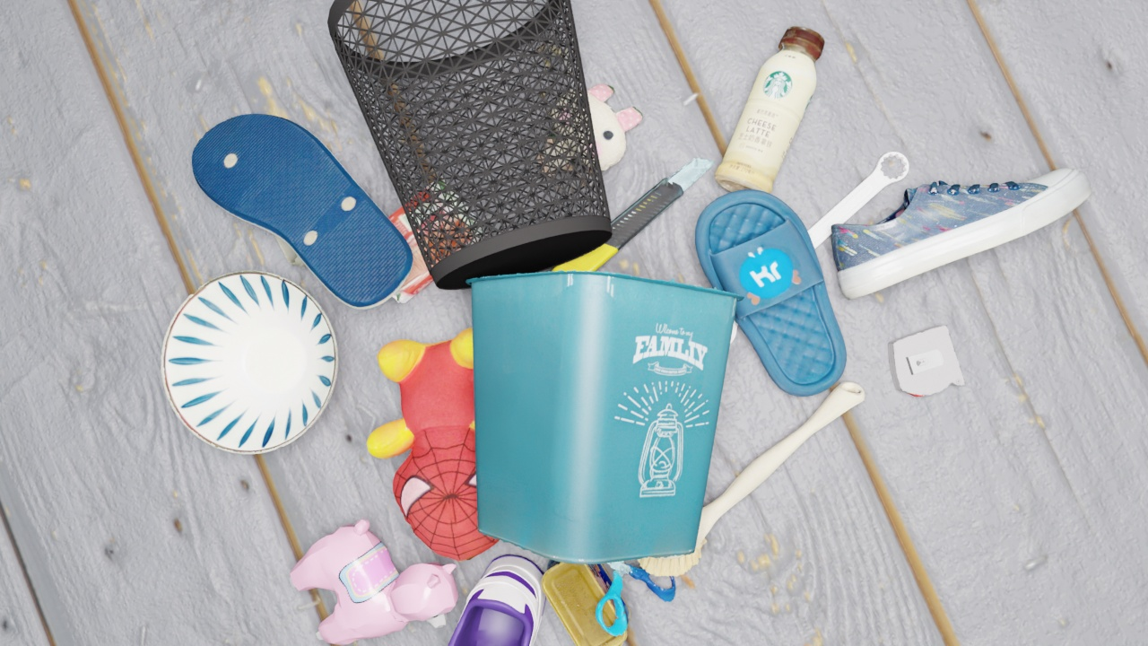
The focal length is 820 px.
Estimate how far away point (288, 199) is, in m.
0.80
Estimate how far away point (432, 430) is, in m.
0.74
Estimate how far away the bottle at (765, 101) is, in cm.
79.2
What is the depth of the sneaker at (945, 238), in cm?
76.0
